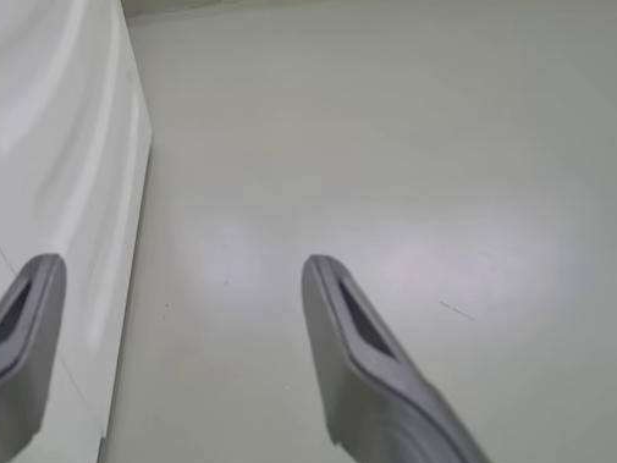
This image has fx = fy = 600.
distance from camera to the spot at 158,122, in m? 0.700 meters, roughly.
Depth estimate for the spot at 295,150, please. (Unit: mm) Roughly 658 millimeters from the viewpoint.
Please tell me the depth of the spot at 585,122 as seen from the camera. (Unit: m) About 0.666 meters.
